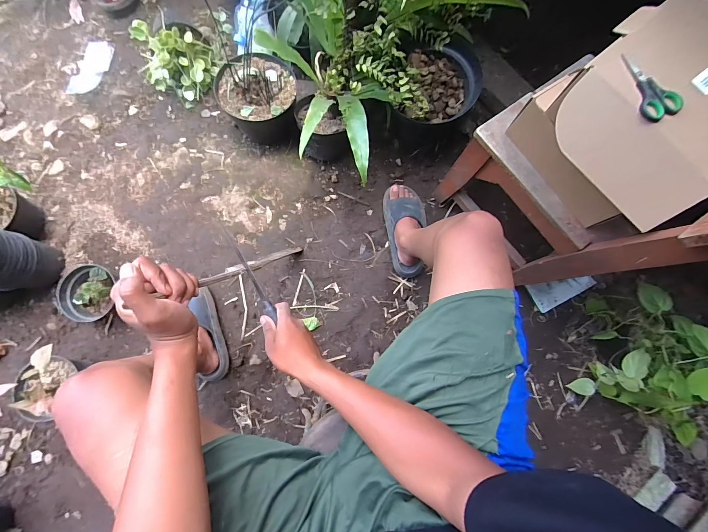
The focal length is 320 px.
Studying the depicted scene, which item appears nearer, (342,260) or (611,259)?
(611,259)

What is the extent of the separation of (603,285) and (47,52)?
6.702 ft

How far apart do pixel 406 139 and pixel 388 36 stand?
1.498 ft

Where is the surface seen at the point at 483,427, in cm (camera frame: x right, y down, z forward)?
(15.9, 19.8, 39.5)

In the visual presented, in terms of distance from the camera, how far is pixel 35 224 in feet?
3.11

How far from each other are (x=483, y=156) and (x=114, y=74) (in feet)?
4.02

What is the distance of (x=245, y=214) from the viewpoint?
983mm

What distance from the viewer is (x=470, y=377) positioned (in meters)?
0.41

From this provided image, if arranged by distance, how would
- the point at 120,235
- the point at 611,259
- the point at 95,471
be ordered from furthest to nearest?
the point at 120,235 → the point at 611,259 → the point at 95,471

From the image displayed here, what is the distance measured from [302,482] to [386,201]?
77.3 centimetres

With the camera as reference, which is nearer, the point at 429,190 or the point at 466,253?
the point at 466,253

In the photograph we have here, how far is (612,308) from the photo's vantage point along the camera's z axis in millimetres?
1021

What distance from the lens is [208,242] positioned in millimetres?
964

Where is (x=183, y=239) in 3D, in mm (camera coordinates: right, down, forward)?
(-511, -79, 963)

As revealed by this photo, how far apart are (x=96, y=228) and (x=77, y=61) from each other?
0.64m

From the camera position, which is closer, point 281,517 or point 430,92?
point 281,517

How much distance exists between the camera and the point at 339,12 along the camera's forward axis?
0.61 meters

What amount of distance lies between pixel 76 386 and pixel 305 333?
0.29 meters

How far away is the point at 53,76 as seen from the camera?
1.09m

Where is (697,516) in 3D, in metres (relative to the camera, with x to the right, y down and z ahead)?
(0.977, 0.710, 0.914)

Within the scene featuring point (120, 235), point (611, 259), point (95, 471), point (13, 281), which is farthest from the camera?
point (120, 235)

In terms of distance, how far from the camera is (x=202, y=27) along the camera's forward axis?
1.14 meters

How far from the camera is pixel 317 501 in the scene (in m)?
0.41
